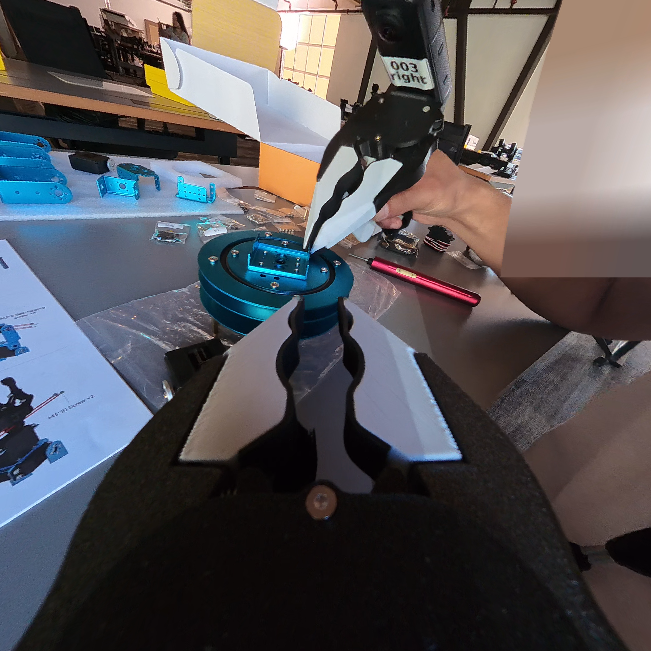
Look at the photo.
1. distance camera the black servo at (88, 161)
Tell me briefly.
Depth: 432 millimeters.
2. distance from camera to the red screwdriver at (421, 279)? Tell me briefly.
Around 397 millimeters.
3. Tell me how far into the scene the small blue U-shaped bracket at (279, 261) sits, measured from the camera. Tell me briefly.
Close to 217 millimeters.
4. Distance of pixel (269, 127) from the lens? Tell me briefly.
653 millimeters from the camera.
